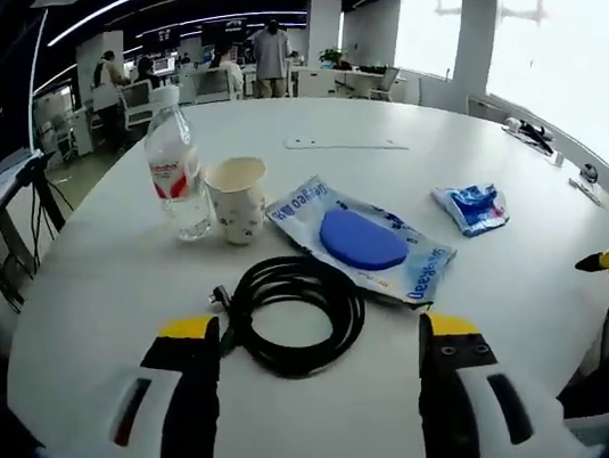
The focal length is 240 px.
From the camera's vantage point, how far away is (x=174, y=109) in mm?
186

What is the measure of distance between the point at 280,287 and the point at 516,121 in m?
1.783

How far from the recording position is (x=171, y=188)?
0.215 metres

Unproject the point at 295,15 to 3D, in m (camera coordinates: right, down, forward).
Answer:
(-0.338, -5.297, 4.236)

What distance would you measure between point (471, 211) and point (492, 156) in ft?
1.475

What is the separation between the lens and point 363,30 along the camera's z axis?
4.262 meters

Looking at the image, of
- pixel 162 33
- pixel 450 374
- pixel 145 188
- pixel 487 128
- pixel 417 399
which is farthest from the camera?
pixel 162 33

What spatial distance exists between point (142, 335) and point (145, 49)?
3.731 metres

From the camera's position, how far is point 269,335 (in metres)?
0.190

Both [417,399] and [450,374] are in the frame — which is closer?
[450,374]

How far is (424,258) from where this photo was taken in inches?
9.44

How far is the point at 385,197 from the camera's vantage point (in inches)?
13.75

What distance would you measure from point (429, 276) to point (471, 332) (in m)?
0.135

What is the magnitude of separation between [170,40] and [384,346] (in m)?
3.719

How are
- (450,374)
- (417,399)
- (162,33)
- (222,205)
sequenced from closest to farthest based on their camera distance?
(450,374)
(417,399)
(222,205)
(162,33)

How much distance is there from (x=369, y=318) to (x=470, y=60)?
3381 millimetres

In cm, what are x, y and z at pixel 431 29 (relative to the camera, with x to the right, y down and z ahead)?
(194.9, -308.9, 235.2)

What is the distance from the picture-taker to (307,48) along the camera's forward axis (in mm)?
4539

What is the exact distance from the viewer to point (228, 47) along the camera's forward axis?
1.756 m

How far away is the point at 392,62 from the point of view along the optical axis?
11.999 ft

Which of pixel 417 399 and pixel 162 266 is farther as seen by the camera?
pixel 162 266

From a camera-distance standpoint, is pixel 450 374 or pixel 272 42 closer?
pixel 450 374

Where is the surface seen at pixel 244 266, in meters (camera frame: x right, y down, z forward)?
(-0.064, 0.040, 0.248)
